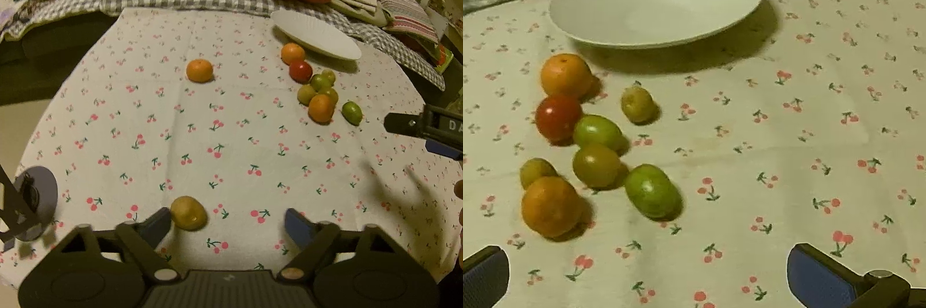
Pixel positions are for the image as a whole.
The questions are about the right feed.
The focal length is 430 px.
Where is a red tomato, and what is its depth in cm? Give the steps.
Pixel: (559, 116)
Endpoints: (547, 140), (566, 95)
Size in pixels = √((566 - 547)² + (140 - 95)²) = 49 px
Physical size ≈ 3.7 cm
Depth = focal length · physical size / size in pixels = 430 · 3.7 / 49 = 32.5 cm
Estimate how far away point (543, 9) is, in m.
0.487
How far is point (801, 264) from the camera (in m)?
0.113
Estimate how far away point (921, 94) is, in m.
0.302
